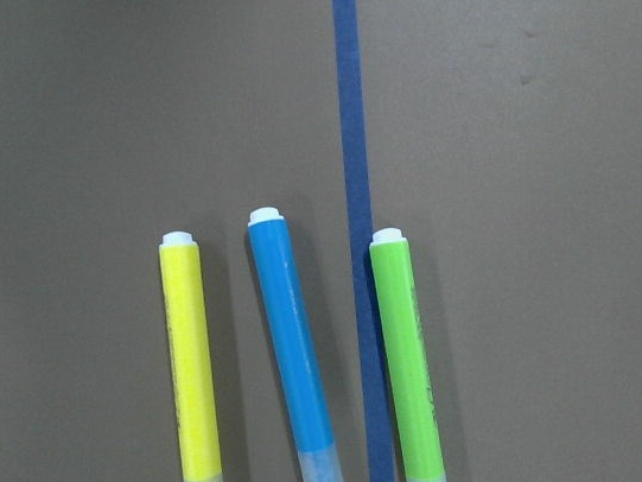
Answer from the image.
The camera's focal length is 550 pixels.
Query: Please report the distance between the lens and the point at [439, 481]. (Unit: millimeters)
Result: About 209 mm.
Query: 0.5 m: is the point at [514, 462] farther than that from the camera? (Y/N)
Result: N.
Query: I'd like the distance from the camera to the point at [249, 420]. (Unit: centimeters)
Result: About 22.3 cm.
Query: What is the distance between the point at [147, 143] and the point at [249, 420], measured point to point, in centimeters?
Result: About 12.5 cm.
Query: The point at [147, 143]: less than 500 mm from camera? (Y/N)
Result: Y.
